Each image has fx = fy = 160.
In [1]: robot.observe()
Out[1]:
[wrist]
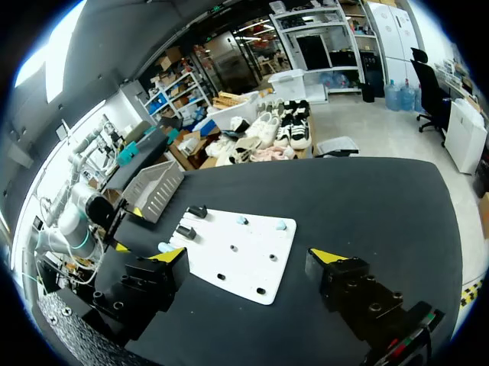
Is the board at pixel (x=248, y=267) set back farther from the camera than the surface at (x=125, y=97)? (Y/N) N
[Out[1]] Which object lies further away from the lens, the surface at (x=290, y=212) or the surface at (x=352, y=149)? The surface at (x=352, y=149)
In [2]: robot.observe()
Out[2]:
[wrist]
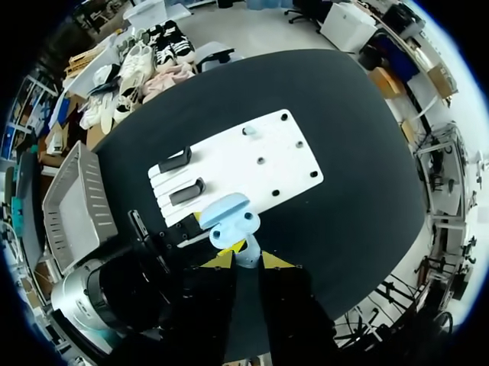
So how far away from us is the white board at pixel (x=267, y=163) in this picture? 10.8 inches
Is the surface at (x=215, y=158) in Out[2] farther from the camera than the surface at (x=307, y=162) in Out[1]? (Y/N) N
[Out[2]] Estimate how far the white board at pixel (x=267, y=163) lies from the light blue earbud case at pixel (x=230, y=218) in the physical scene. 6.3 inches
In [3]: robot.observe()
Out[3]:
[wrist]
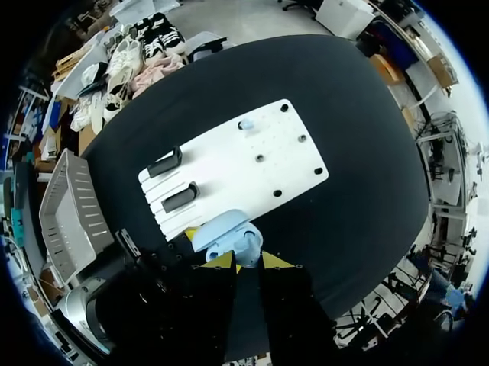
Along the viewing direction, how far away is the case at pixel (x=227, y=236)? 4.7 inches
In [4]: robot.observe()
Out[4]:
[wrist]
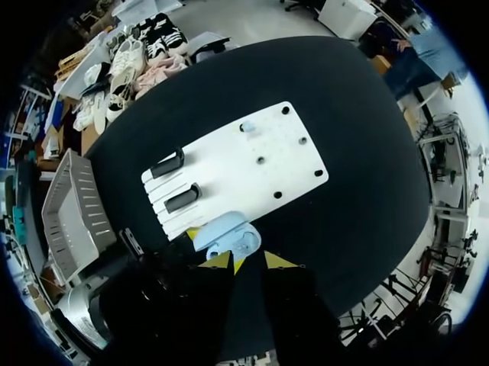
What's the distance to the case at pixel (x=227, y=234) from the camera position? 4.9 inches
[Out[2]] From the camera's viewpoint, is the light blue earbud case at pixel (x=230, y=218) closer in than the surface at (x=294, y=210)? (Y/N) Y
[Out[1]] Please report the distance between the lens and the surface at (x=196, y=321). 8.6 inches
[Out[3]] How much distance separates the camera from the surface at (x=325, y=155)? 10.2 inches
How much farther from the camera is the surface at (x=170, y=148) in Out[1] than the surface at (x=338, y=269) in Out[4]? 47.4 inches
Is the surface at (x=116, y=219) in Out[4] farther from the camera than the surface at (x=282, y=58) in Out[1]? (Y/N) N
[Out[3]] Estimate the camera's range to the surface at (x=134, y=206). 9.7 inches
